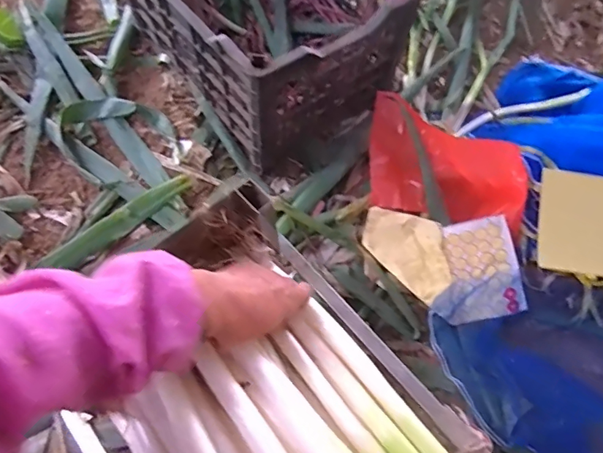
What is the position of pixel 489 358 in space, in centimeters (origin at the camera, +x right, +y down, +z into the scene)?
(30.0, 21.0, 73.5)

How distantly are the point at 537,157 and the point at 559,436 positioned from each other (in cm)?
43.4

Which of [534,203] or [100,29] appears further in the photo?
[100,29]

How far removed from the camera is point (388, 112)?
830mm

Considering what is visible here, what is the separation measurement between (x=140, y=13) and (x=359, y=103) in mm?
463

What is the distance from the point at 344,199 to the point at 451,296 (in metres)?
0.244

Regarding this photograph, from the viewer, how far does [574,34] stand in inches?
40.90

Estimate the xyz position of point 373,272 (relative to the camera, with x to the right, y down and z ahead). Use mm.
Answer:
(121, 76, 773)

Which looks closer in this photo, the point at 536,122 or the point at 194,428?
the point at 194,428

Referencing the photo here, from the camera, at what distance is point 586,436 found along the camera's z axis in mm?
676

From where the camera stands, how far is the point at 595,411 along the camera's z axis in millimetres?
679

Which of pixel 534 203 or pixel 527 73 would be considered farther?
pixel 527 73

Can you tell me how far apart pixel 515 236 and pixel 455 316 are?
6.68 inches

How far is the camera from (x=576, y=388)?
0.696m

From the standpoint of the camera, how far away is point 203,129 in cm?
85.4

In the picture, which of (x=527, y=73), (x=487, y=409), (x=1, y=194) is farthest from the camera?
(x=527, y=73)

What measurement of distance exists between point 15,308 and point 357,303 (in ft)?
1.761

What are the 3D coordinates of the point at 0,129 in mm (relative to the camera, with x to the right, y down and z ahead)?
(-562, -182, 863)

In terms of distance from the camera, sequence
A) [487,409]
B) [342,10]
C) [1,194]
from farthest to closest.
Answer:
[342,10] → [1,194] → [487,409]

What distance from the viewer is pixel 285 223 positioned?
30.20 inches

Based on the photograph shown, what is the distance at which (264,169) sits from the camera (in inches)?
33.15

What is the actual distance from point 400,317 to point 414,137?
0.321 metres

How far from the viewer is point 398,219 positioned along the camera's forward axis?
0.792m
